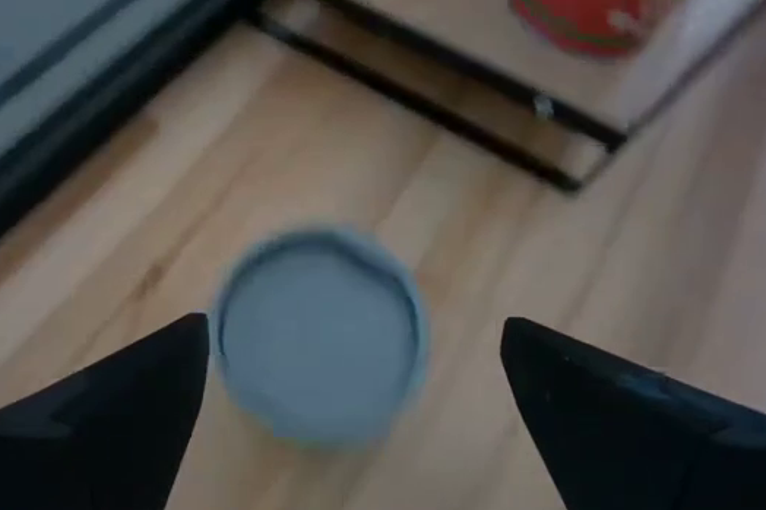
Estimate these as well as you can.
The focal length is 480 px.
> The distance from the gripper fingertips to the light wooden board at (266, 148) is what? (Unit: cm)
14.6
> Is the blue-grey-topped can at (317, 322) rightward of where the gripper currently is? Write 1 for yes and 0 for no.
0
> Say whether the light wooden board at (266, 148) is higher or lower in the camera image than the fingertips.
higher
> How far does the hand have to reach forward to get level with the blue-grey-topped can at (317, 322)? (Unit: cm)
2.9
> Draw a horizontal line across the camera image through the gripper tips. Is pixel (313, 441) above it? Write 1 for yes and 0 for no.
0
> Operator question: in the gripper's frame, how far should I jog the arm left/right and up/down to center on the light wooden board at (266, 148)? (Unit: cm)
3.8 to the left; 2.8 up
